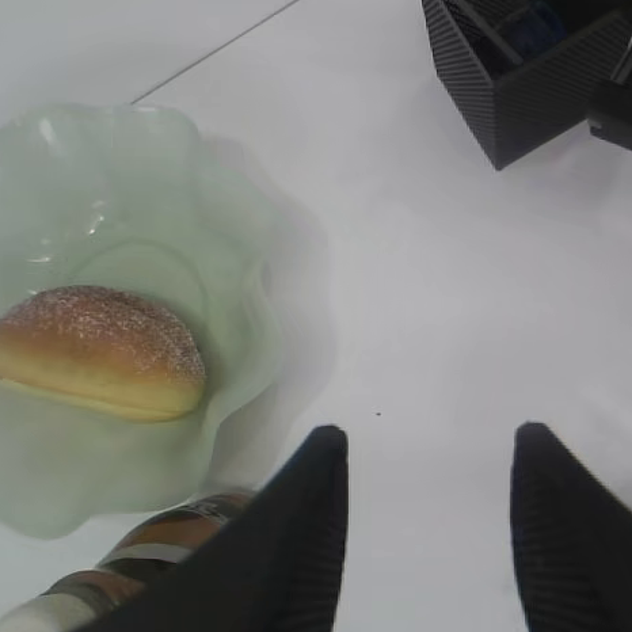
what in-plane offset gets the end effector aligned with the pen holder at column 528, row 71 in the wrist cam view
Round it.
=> right by 0.04 m and up by 0.06 m
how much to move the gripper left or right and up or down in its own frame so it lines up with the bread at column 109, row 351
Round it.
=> left by 0.15 m and down by 0.07 m
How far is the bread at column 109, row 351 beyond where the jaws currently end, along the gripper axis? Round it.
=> roughly 0.19 m
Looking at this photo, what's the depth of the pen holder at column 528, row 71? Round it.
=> roughly 0.27 m
